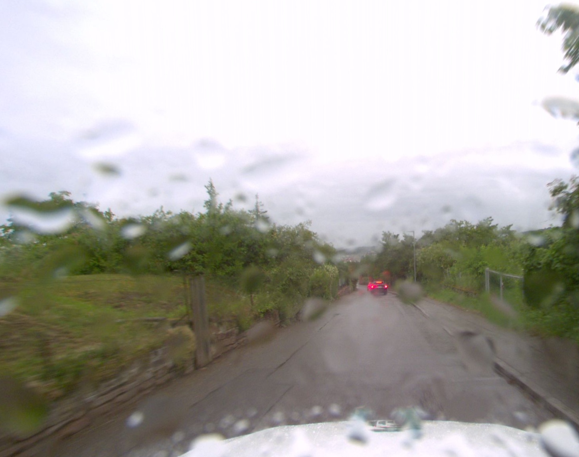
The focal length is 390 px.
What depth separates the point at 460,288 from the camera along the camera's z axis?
65.5 feet

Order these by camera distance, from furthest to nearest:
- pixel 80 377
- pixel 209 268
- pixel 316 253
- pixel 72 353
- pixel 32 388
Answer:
pixel 316 253 > pixel 209 268 > pixel 72 353 > pixel 80 377 > pixel 32 388

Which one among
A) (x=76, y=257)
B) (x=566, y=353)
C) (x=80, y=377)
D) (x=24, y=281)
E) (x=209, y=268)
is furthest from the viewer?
(x=76, y=257)

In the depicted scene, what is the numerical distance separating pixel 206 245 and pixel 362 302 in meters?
14.4

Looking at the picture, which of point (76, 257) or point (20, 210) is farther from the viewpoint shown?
point (20, 210)

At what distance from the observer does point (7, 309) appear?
757cm

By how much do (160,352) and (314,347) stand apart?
3696 millimetres

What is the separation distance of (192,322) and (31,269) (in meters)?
6.61

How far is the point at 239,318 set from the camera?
30.3 ft

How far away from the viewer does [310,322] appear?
13895mm

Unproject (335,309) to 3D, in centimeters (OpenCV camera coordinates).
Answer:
(253, 424, 2015)

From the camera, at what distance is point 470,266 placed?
1586 centimetres

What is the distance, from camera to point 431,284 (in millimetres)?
27800

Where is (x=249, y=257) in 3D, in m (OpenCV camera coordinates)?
(-1.35, 1.14, 15.58)

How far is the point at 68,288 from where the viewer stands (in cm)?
1050

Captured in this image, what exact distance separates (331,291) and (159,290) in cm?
1652

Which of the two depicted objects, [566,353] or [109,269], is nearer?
[566,353]

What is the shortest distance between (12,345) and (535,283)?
34.5 feet

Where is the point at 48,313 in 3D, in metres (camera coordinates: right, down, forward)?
(-4.03, 1.53, 7.79)

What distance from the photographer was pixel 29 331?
6.17 metres

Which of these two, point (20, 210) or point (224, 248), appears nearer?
point (224, 248)

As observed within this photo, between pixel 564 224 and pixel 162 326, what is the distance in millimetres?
7564

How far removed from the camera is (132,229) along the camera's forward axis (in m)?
17.0
